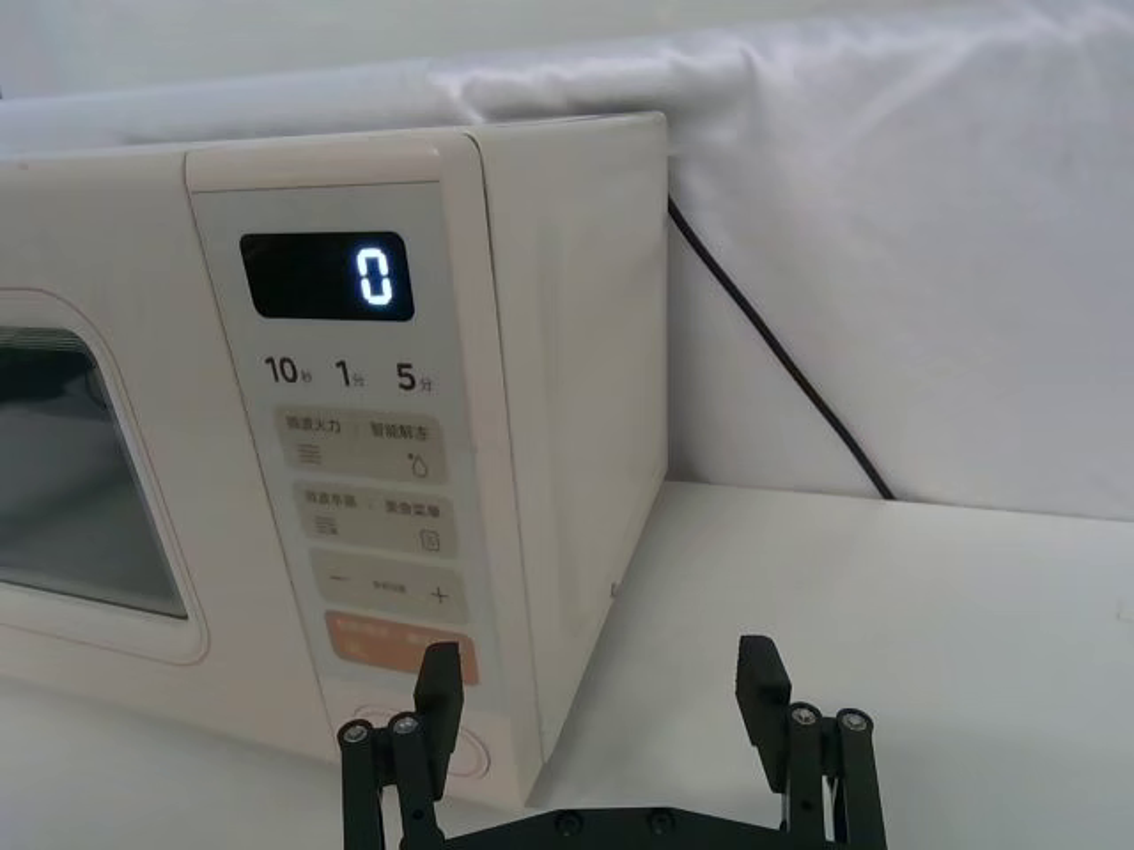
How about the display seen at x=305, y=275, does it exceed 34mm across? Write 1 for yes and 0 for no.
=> 0
